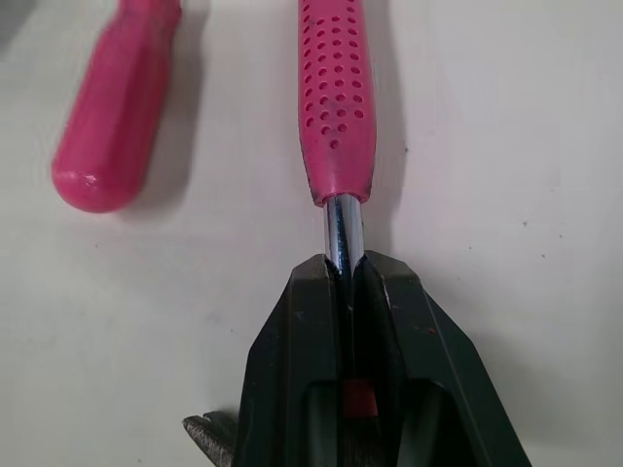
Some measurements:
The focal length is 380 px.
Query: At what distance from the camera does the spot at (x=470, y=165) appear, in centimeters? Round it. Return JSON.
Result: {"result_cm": 11}
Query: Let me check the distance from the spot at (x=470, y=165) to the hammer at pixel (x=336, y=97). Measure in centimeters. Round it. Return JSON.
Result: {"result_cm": 4}
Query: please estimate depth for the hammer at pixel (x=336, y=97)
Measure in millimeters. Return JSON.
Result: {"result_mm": 103}
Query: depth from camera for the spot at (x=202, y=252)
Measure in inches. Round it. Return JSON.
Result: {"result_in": 4}
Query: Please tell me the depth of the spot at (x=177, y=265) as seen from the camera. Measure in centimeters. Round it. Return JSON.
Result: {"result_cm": 11}
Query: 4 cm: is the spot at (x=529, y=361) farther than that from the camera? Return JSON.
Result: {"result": true}
